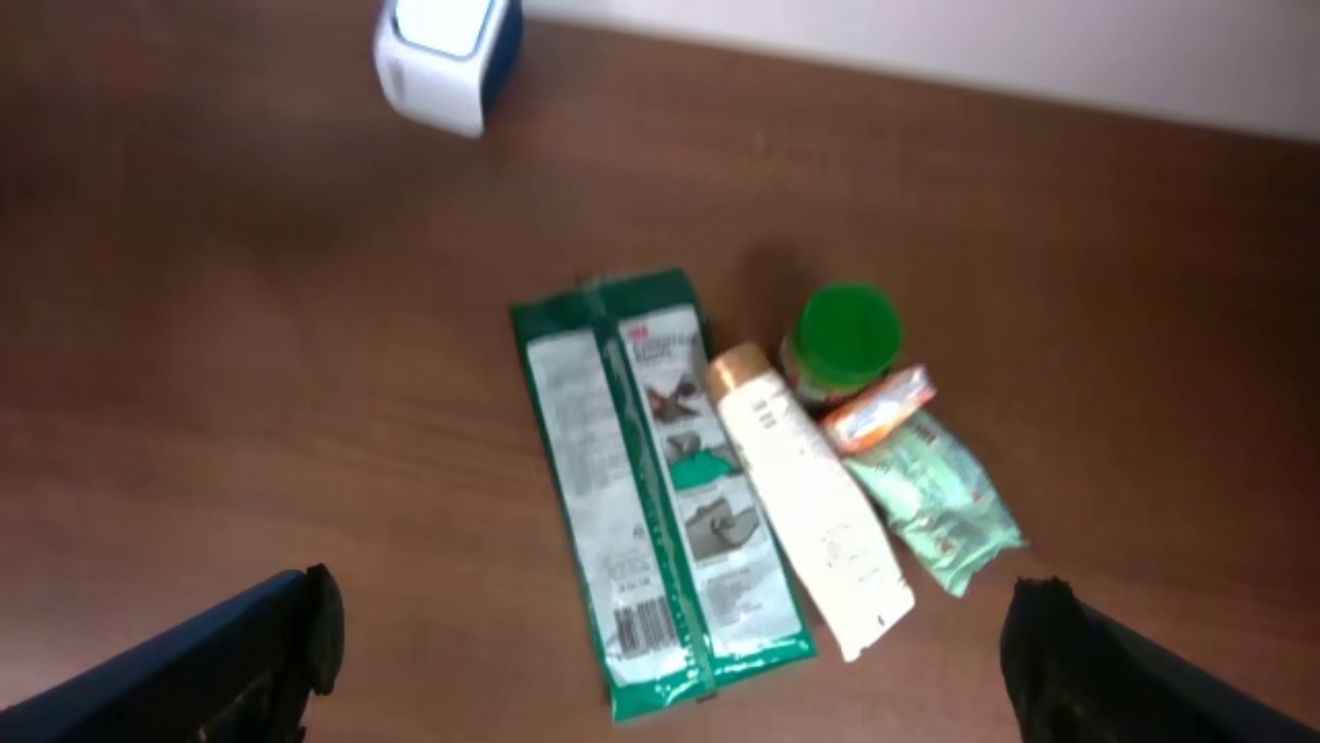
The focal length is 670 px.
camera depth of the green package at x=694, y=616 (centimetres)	44
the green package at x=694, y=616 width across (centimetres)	12
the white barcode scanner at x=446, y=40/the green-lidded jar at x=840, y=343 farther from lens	white barcode scanner
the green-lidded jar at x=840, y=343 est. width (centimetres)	8
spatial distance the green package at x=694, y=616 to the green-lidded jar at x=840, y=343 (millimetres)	203
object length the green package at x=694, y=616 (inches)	12
